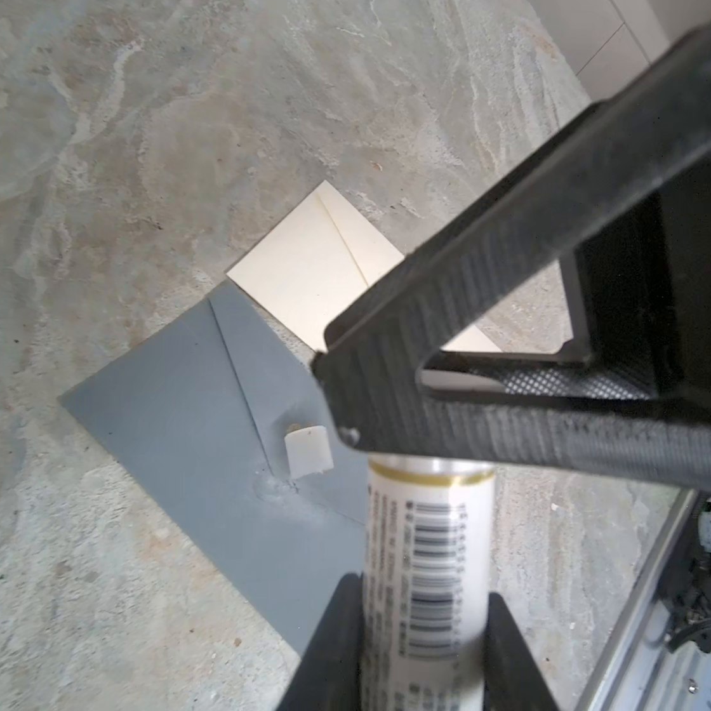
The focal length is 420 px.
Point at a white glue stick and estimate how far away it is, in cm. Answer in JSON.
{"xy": [426, 543], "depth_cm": 7.7}
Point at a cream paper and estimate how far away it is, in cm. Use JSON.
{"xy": [310, 265], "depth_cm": 30.6}
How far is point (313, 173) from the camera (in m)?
0.33
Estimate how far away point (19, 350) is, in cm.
22.5
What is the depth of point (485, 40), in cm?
46.6
